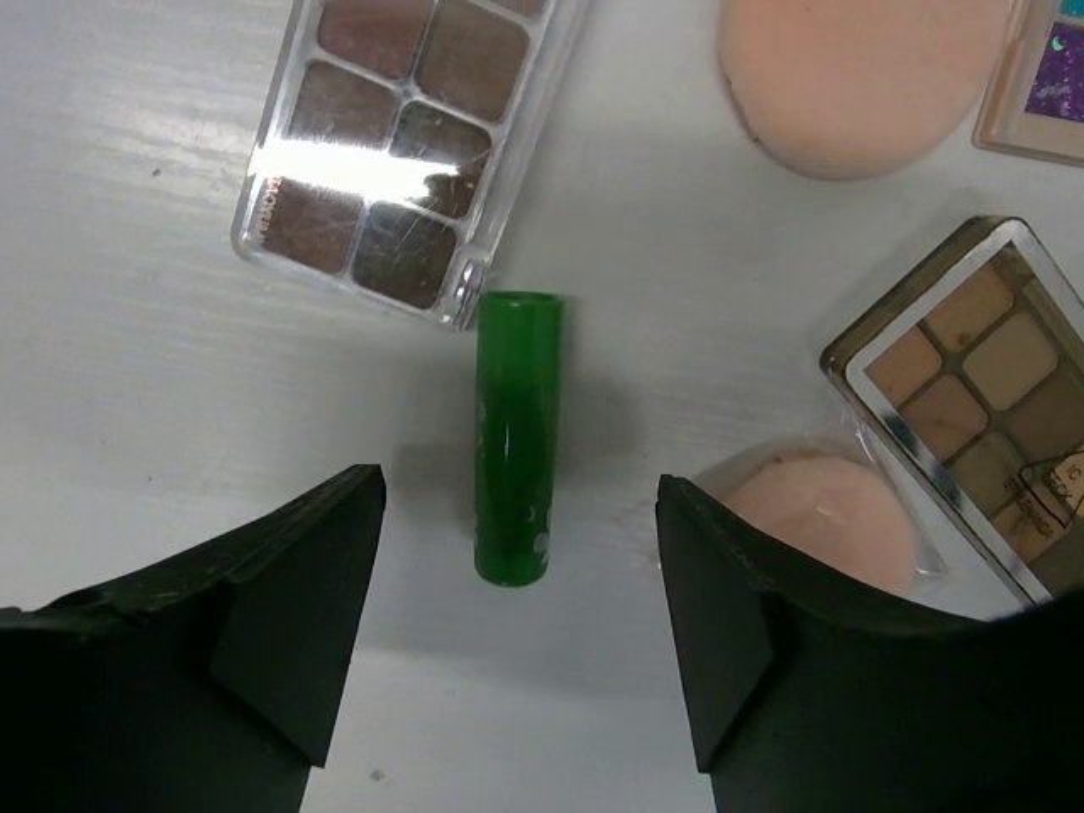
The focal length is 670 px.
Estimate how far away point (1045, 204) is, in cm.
15.4
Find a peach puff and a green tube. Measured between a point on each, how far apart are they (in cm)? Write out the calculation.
Peach puff: at (842, 77), depth ≈ 13.9 cm
Green tube: at (517, 437), depth ≈ 14.5 cm
Offset across the image ≈ 10.3 cm
Depth offset = 14.5 - 13.9 = 0.6 cm
Total distance = √(offset across the image² + depth offset²) = √(10.3² + 0.6²) = 10.3 cm
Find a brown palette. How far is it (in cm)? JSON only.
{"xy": [983, 398], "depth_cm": 16.2}
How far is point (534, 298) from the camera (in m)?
0.142
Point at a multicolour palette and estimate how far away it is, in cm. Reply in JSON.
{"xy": [1050, 87], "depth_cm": 14.3}
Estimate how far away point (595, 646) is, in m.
0.181
